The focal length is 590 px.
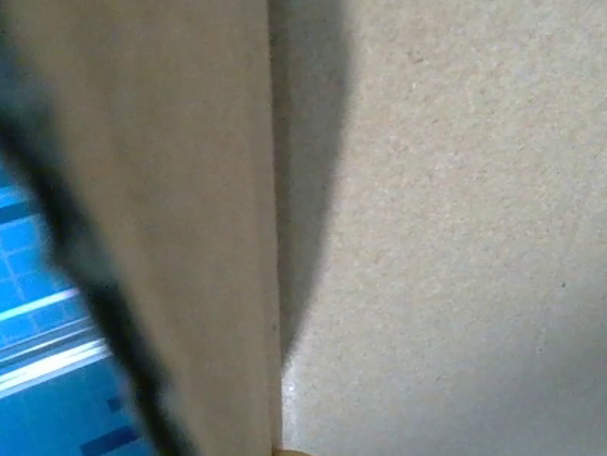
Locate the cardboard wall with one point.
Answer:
[181, 202]

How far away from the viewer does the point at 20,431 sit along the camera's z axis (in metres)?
0.61

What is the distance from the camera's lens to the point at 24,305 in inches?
23.37

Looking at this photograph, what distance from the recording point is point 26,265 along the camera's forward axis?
0.55m

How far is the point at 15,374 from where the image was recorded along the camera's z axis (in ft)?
2.04

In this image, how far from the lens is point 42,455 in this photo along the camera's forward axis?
59.7 centimetres

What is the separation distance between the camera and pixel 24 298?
0.58m

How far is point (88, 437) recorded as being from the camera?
61.7 centimetres

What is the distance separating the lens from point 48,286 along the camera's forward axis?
0.59 metres
